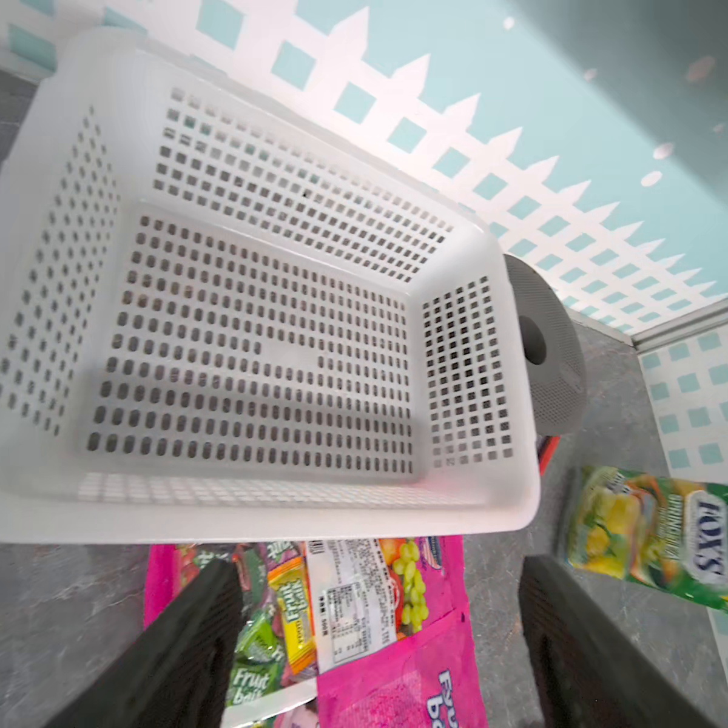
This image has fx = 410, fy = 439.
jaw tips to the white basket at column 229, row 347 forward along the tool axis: 236 mm
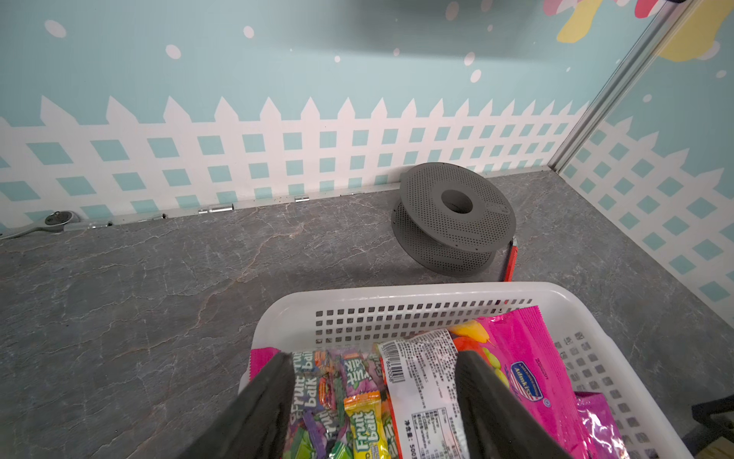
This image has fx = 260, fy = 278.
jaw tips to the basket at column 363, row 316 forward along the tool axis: 131 mm
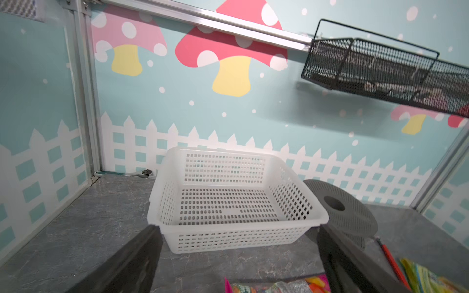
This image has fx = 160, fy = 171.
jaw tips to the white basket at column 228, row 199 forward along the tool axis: 294 mm
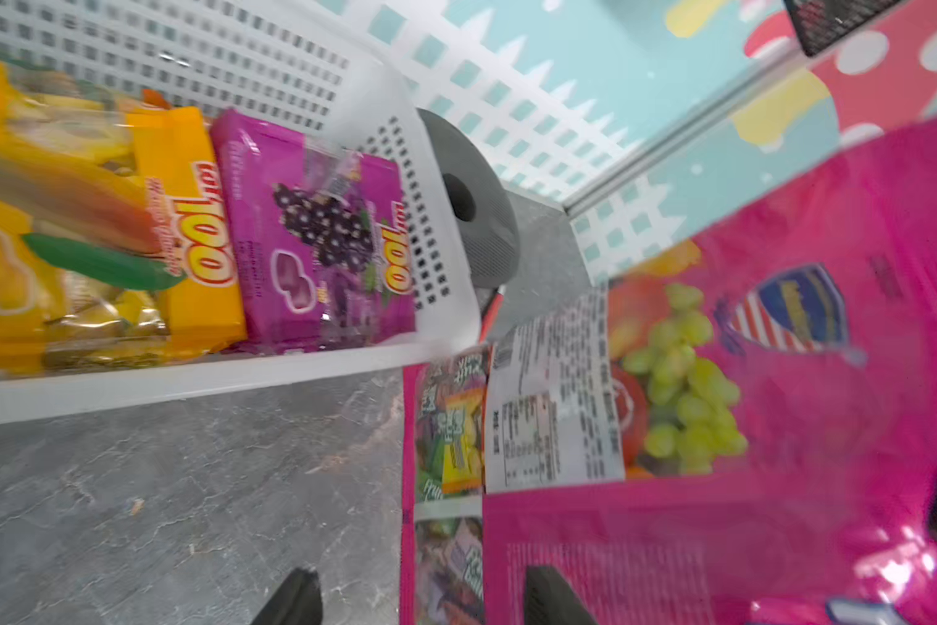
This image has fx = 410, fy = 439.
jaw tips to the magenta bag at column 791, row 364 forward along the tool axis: 53 mm
